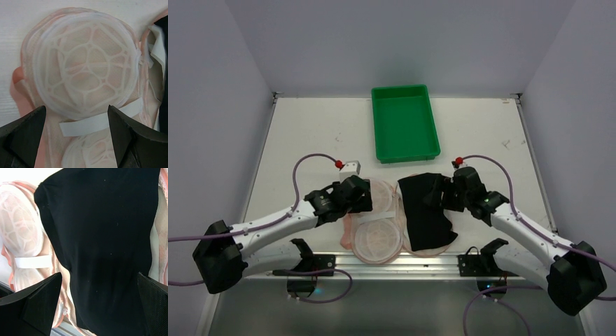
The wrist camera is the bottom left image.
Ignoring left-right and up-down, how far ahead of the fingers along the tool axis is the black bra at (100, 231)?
45 millimetres
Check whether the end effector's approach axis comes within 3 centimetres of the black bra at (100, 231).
Yes
